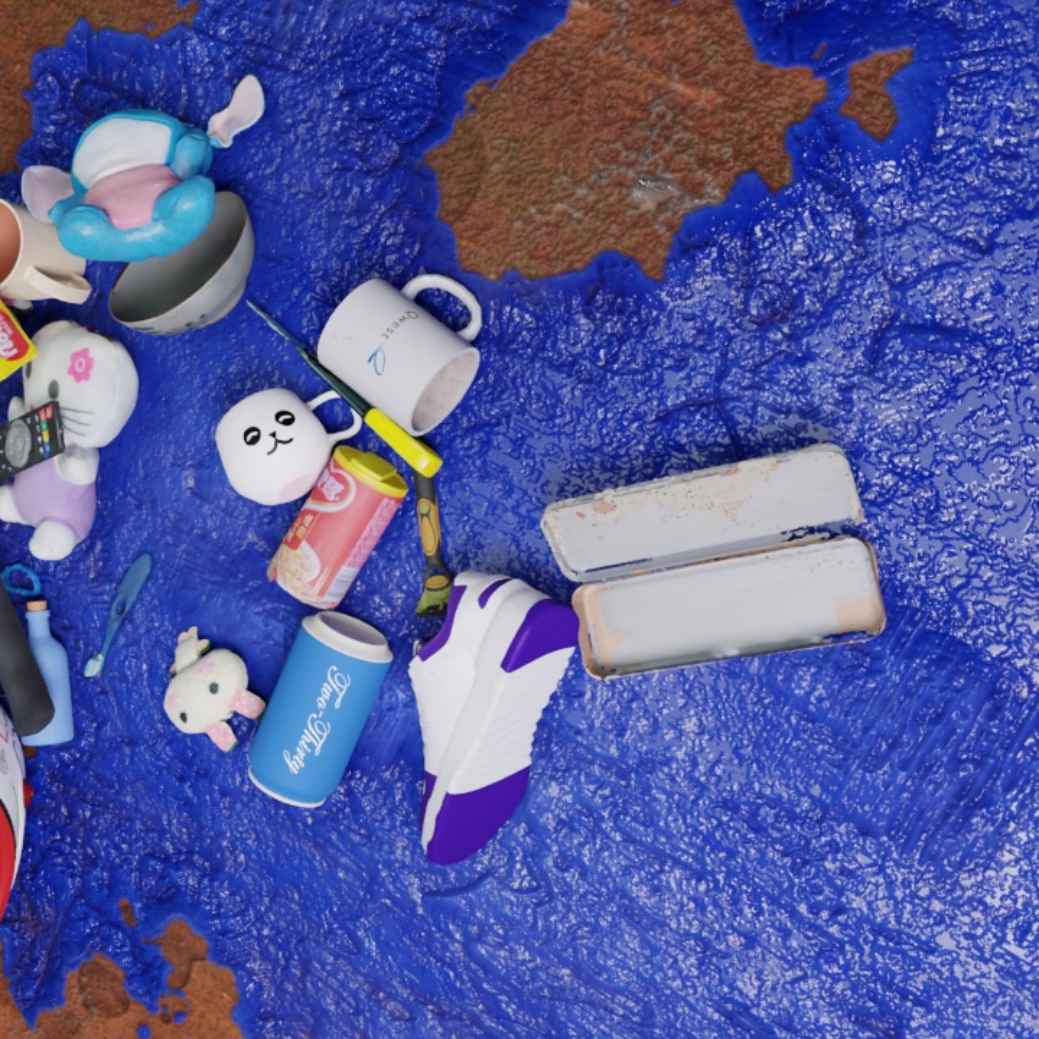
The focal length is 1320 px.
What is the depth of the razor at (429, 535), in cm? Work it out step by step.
Edge pixels: (430, 476), (434, 618)
Physical size parallel to the image plane ~ 11.4 cm
Apparent size = sqrt((434 - 430)**2 + (618 - 476)**2) = 142 px
Depth = focal length * physical size / apparent size = 1320 * 11.4 / 142 = 106.0 cm
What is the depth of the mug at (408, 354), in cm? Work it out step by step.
Edge pixels: (348, 293), (470, 387)
Physical size parallel to the image plane ~ 12.1 cm
Apparent size = sqrt((470 - 348)**2 + (387 - 293)**2) = 154 px
Depth = focal length * physical size / apparent size = 1320 * 12.1 / 154 = 103.7 cm
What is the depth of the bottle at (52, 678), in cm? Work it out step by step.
Edge pixels: (44, 600), (40, 747)
Physical size parallel to the image plane ~ 13.6 cm
Apparent size = sqrt((44 - 40)**2 + (747 - 600)**2) = 147 px
Depth = focal length * physical size / apparent size = 1320 * 13.6 / 147 = 122.1 cm
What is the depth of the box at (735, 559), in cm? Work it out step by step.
Edge pixels: (573, 611), (872, 548)
Physical size parallel to the image plane ~ 21.8 cm
Apparent size = sqrt((872 - 573)**2 + (611 - 548)**2) = 306 px
Depth = focal length * physical size / apparent size = 1320 * 21.8 / 306 = 94.0 cm
